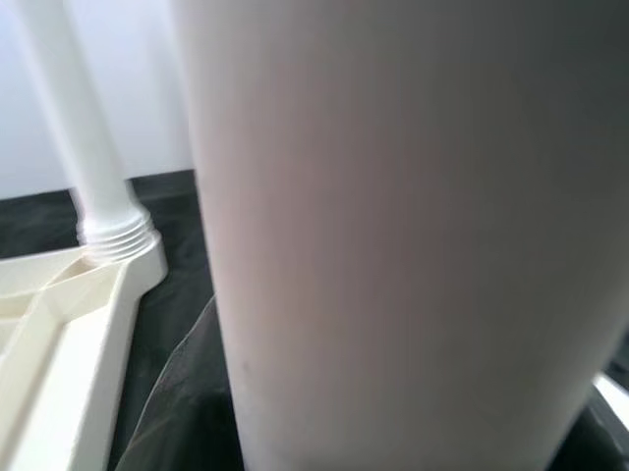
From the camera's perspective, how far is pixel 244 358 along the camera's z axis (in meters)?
0.061

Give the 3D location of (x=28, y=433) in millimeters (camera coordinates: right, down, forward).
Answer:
(-152, 109, 210)

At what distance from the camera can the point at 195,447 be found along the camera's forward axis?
0.060 meters

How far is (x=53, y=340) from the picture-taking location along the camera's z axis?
0.262m

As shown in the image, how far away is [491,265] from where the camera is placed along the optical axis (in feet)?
0.157

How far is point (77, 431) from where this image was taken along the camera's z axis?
18.9cm

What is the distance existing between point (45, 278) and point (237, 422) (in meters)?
0.329

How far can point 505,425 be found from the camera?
0.060 metres

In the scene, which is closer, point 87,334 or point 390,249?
point 390,249

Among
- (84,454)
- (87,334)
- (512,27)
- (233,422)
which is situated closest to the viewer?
(512,27)

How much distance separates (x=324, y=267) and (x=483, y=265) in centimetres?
1.9

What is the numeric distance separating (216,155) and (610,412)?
0.244 feet

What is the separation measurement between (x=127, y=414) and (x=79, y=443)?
1.54 inches

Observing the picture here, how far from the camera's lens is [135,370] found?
0.832 feet

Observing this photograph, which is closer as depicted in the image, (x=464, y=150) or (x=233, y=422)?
(x=464, y=150)

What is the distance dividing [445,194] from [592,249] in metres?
0.020

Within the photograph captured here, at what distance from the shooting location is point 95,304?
0.952 feet

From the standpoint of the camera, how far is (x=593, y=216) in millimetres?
46

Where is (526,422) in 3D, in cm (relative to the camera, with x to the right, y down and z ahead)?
(3.3, 3.0, 6.1)

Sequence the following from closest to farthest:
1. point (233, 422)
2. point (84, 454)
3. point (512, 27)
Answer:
point (512, 27), point (233, 422), point (84, 454)

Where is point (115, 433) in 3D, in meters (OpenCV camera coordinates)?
(-0.109, 0.112, 0.216)

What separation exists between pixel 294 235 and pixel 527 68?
0.031 meters

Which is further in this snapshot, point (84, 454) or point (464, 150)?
point (84, 454)
